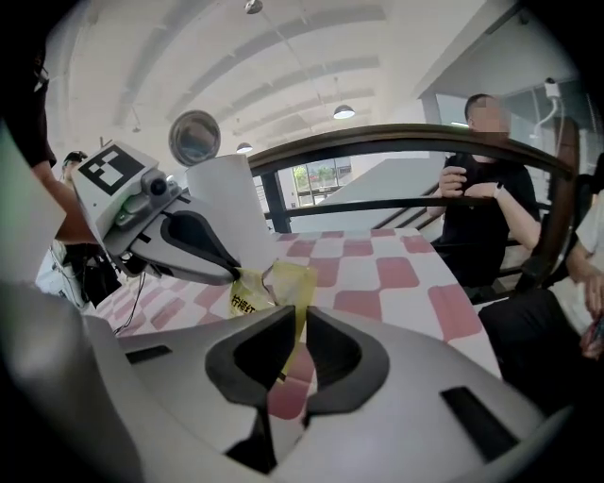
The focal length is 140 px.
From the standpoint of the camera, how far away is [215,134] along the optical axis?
267 mm

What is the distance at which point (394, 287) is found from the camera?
0.188 meters

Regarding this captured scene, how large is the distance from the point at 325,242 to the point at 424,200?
0.359 m

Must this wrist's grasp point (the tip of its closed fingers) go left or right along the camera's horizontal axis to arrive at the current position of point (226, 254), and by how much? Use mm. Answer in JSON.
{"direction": "left", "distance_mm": 66}

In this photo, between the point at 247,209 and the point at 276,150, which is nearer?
the point at 247,209

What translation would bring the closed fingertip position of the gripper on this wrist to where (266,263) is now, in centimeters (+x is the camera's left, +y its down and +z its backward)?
(7.3, 0.5, -19.4)

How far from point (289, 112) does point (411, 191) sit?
4.940m

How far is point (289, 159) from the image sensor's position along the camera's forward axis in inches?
17.19

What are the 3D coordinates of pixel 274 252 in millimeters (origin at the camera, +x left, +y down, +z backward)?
(69, 36, -329)

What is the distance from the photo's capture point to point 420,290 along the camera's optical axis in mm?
167

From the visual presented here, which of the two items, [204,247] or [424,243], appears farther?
[424,243]

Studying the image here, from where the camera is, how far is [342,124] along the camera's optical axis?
15.062ft

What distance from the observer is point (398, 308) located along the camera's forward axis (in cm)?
15.4

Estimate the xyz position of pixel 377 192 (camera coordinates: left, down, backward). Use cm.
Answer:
(-99.3, -59.0, -171.3)

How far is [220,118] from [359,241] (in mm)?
5651

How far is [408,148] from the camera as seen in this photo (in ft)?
1.039

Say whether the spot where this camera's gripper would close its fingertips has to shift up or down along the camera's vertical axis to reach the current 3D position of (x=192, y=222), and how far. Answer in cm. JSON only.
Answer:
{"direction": "up", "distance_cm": 6.9}

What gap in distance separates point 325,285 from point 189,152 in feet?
1.280

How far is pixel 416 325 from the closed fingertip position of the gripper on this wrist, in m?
0.153

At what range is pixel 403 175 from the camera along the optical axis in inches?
59.42

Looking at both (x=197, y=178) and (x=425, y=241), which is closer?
(x=197, y=178)

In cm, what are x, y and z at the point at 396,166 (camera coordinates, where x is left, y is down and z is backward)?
(-118.1, -89.5, -148.9)

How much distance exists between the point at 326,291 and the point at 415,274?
0.510 ft

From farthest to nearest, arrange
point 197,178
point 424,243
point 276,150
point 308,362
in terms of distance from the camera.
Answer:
point 276,150
point 424,243
point 197,178
point 308,362

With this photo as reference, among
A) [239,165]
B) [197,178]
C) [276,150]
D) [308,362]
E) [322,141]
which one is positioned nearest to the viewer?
[308,362]

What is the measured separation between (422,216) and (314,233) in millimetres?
1988

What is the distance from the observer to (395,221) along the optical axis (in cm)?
174.4
